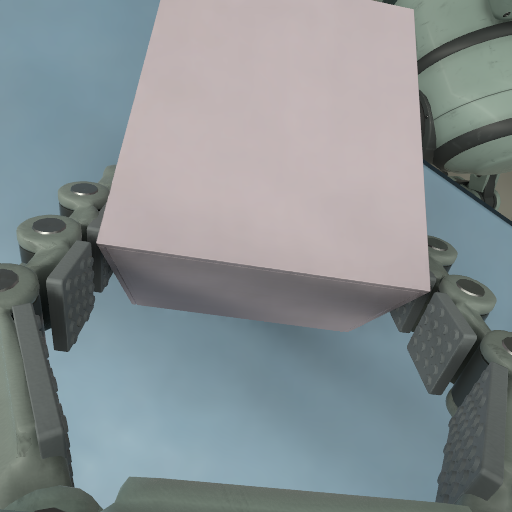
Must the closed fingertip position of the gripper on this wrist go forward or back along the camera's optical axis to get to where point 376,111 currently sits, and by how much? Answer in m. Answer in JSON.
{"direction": "back", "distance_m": 0.018}

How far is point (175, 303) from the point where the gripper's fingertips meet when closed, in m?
0.04

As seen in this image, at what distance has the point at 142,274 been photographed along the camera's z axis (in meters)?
0.12

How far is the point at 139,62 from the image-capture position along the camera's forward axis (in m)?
0.23

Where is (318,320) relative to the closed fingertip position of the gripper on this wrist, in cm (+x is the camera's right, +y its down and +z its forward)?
(2.2, 3.5, 0.7)

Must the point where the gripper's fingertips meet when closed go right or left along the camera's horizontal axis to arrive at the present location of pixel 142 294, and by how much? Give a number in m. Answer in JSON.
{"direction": "left", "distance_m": 0.042}

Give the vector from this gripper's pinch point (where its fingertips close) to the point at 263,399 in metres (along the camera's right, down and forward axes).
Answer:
(0.002, 0.085, 0.060)

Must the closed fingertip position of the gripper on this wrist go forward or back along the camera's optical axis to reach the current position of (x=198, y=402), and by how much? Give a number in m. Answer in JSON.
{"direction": "forward", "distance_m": 0.056}

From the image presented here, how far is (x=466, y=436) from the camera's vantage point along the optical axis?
8.2 centimetres

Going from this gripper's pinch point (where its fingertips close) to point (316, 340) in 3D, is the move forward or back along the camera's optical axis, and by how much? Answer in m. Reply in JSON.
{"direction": "forward", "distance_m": 0.069}

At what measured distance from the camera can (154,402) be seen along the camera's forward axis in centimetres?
20.3

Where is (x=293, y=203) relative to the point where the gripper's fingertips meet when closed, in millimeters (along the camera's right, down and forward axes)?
(9, -4, -35)

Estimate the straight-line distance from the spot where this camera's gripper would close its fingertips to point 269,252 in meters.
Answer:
0.04

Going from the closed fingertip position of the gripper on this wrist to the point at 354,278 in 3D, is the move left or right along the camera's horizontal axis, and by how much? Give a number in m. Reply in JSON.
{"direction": "right", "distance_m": 0.025}

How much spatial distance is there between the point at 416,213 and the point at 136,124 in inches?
3.36

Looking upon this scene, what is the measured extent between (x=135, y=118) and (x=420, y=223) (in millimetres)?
88

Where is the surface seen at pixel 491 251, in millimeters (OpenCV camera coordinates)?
(140, -3, 242)

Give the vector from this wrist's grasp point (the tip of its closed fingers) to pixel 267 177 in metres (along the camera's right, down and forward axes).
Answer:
(0.002, -0.012, -0.033)

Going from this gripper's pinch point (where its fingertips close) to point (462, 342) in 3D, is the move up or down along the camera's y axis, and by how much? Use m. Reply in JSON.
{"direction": "down", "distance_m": 0.031}

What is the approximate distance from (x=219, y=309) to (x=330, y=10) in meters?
0.12
